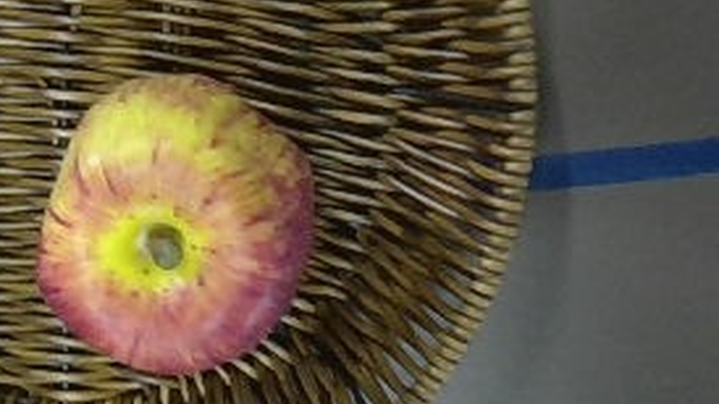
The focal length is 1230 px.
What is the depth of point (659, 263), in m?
0.362
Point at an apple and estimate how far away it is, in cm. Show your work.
Pixel: (174, 240)
Endpoints: (128, 363), (230, 90)
Span in the image = √((230 - 128)² + (363 - 90)²) = 291 px
True span ≈ 7.1 cm
Distance from the camera = focal length · true span / span in the image = 1230 · 7.1 / 291 = 30.0 cm
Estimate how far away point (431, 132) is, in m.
0.336
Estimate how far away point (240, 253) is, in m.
0.289
